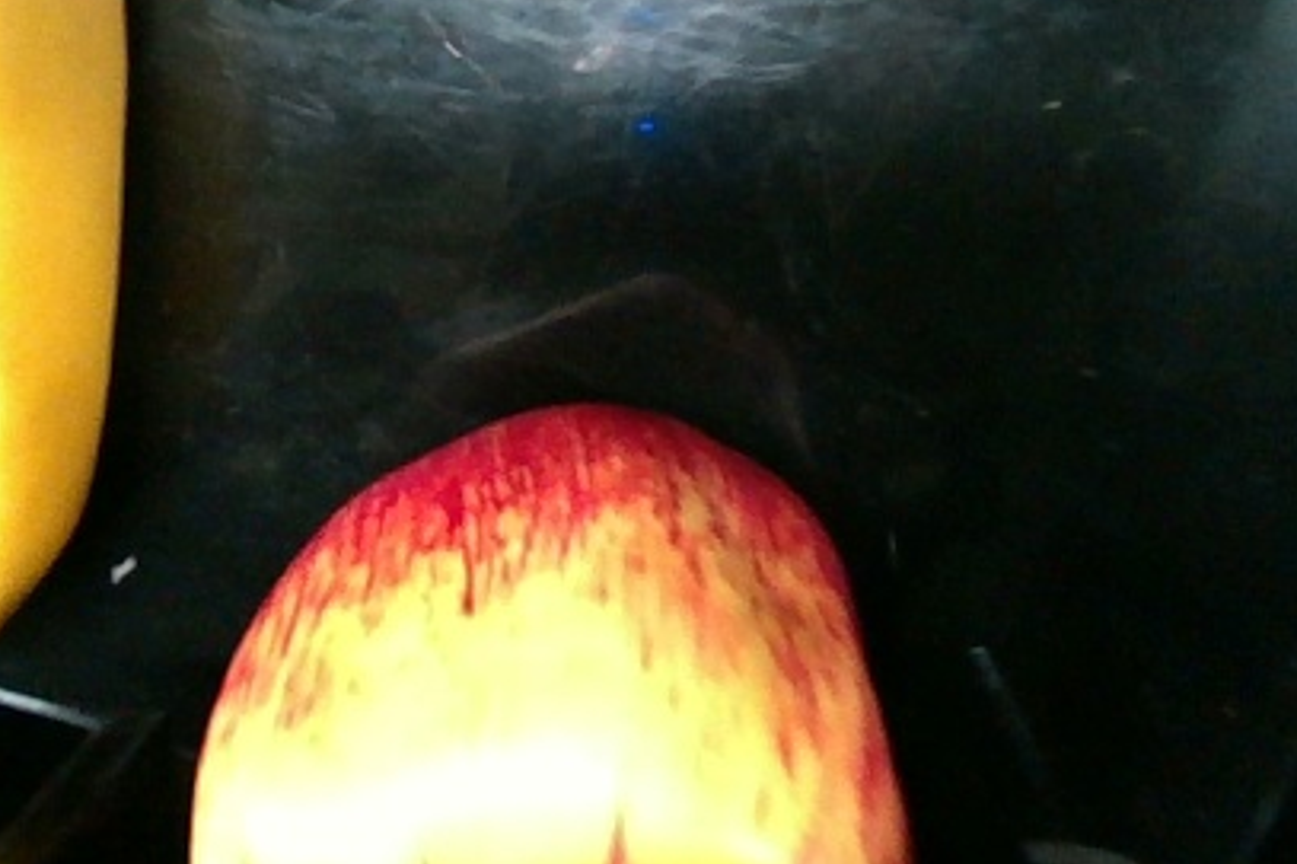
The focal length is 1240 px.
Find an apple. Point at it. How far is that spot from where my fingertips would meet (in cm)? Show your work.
Where the fingertips would meet: at (534, 739), depth ~ 16.4 cm
Apple: at (540, 773), depth ~ 9.5 cm
Forward = object depth - fingertip depth = 9.5 - 16.4 = -6.9 cm
Right of the fingertips ~ 0.5 cm
Down from the fingertips ~ -2.4 cm
Straight-line distance = sqrt(forward**2 + right**2 + down**2) = sqrt((-6.9)**2 + 0.5**2 + (-2.4)**2) = 7.3 cm
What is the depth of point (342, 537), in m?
0.122
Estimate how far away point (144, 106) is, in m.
0.143
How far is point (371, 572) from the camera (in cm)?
11.4
